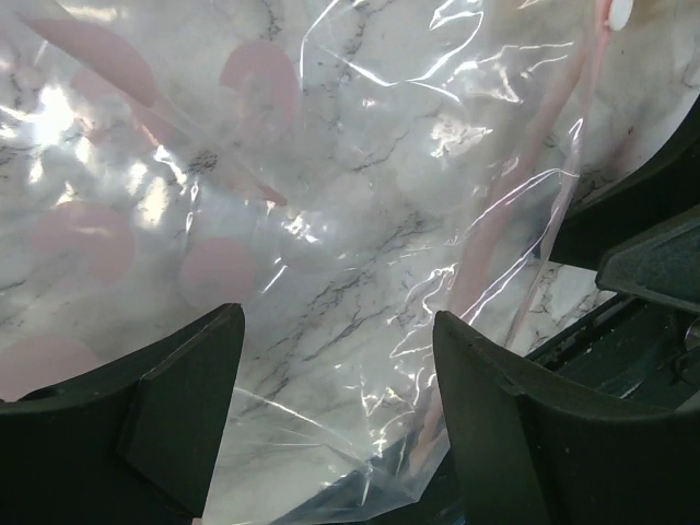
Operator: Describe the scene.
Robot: A clear plastic bag with pale pink printed shapes and a pink strip along one side lies over a marble-patterned surface. Dark gripper fingers reach in from the bottom of the view, and more dark parts are visible at the right. Bright reflections shine off the wrinkled plastic.
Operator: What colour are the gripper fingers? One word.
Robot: Black
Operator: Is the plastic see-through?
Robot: Yes, it is.
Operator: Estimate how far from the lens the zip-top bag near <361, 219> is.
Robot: 188 millimeters
